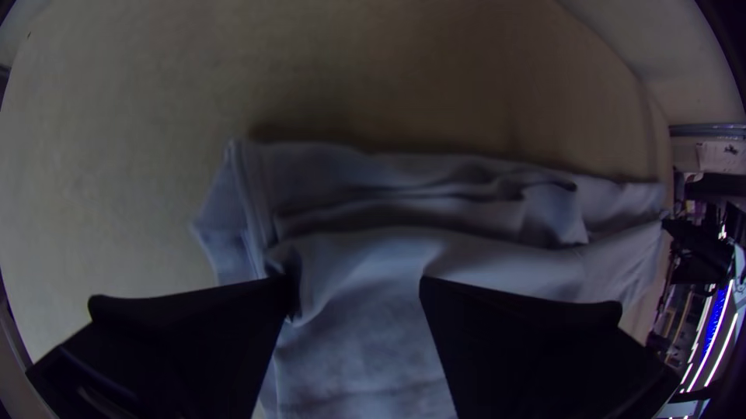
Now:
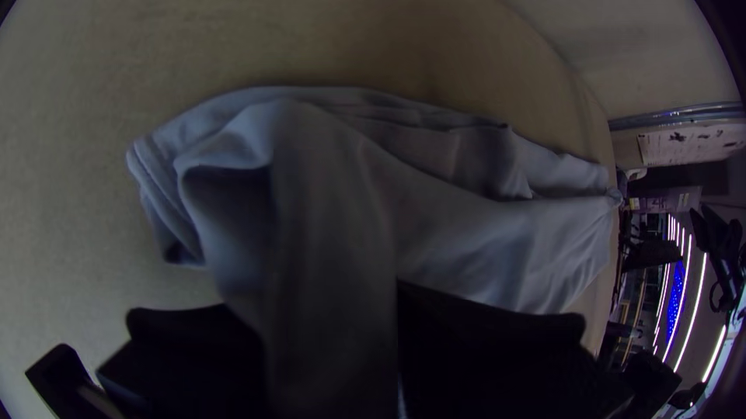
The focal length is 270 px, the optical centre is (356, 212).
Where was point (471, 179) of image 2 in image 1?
[538, 231]
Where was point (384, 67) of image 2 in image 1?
[470, 118]
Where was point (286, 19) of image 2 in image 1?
[376, 70]
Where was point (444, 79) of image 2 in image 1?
[523, 123]
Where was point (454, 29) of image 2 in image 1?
[532, 61]
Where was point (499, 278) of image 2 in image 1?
hidden
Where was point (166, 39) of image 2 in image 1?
[254, 95]
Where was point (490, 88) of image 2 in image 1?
[563, 123]
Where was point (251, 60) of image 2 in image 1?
[347, 121]
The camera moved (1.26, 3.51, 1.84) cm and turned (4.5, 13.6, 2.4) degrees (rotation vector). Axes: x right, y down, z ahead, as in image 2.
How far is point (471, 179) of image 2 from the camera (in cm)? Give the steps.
Match in image 1: (538, 231)
Lens distortion: too large to triangulate
Depth by eye ≈ 13.1 cm
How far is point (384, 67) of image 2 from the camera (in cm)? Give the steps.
Match in image 1: (470, 118)
Lens distortion: too large to triangulate
Depth by eye ≈ 12.9 cm
